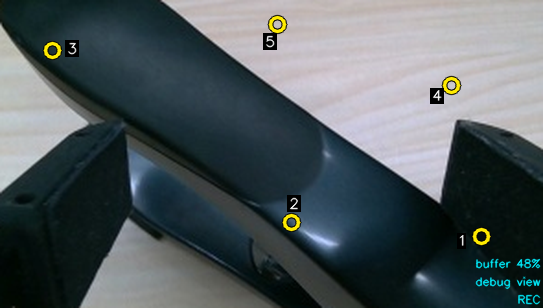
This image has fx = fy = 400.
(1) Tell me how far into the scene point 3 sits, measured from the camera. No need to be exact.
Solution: About 10 cm.
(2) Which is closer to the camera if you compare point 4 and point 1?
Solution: Point 1.
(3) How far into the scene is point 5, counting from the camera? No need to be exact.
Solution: About 23 cm.
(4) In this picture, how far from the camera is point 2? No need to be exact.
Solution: About 9 cm.
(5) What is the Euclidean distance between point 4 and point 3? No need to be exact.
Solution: About 20 cm.
